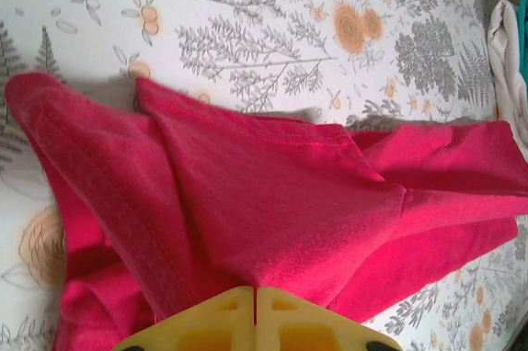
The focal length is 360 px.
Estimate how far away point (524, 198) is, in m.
0.36
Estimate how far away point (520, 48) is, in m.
0.52
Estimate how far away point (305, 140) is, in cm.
24.8
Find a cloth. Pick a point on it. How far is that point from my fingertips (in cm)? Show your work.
Where the fingertips would meet: at (254, 304), depth: about 9.4 cm
Cloth: at (503, 29), depth: about 52.7 cm
Forward = object depth - fingertip depth = 52.7 - 9.4 = 43.3 cm
Right of the fingertips: about 37.9 cm
Down from the fingertips: about -24.8 cm
Distance = sqrt(forward^2 + right^2 + down^2) = sqrt(43.3^2 + 37.9^2 + (-24.8)^2) = 62.7 cm
